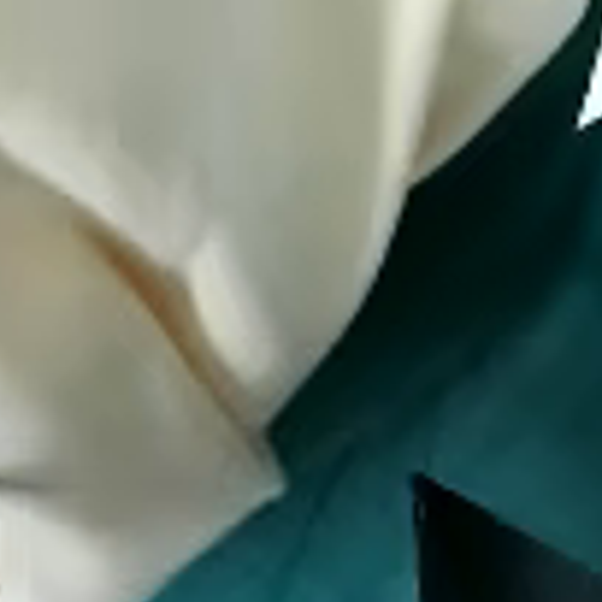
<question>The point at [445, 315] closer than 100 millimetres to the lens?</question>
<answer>No.</answer>
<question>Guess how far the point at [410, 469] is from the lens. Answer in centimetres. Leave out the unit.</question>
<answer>19.8</answer>
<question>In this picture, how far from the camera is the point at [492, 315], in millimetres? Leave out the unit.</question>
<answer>184</answer>
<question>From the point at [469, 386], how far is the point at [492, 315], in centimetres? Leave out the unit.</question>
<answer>1.1</answer>
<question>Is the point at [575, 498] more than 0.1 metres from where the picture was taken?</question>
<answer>Yes.</answer>
